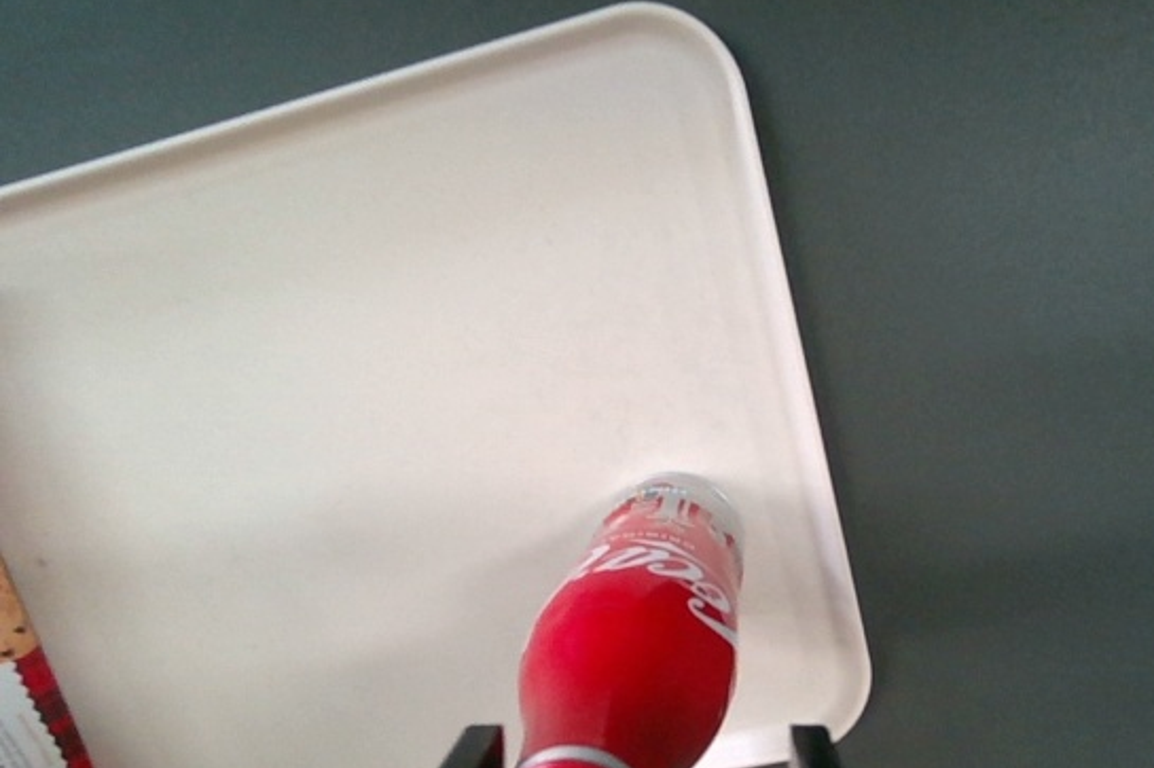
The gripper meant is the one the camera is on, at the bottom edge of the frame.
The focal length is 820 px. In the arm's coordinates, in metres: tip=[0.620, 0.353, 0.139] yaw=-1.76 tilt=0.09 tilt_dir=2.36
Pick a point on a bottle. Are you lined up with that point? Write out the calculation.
Bottle: pixel (627, 661)
Where the gripper would land: (635, 763)
Offset right in the image ~ -0.001 m
Offset up in the image ~ 0.018 m
Image right, in the arm's axes = (cos(yaw), sin(yaw)) = (cos(-1.76), sin(-1.76)) = (-0.188, -0.982)
Image up, in the arm's axes = (-sin(yaw), cos(yaw)) = (0.982, -0.188)
Move = offset right * image right + offset up * image up = -0.001 * (-0.188, -0.982) + 0.018 * (0.982, -0.188) = (0.018, -0.002) m
Goal = tip + move = (0.620, 0.353) + (0.018, -0.002) = (0.638, 0.351) m
Distance to move = sqrt(0.018**2 + (-0.002)**2) = 0.018 m
Lined up (within 0.02 m)? 0.018 < 0.02, so yes
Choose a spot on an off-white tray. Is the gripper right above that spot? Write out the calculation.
Off-white tray: pixel (346, 350)
Where the gripper would land: (635, 763)
Offset right in the image ~ -0.116 m
Offset up in the image ~ 0.074 m
Image right, in the arm's axes = (cos(yaw), sin(yaw)) = (cos(-1.76), sin(-1.76)) = (-0.188, -0.982)
Image up, in the arm's axes = (-sin(yaw), cos(yaw)) = (0.982, -0.188)
Move = offset right * image right + offset up * image up = -0.116 * (-0.188, -0.982) + 0.074 * (0.982, -0.188) = (0.094, 0.100) m
Goal = tip + move = (0.620, 0.353) + (0.094, 0.100) = (0.714, 0.453) m
Distance to move = sqrt(0.094**2 + 0.100**2) = 0.137 m
Lined up (within 0.02 m)? 0.137 >= 0.02, so no
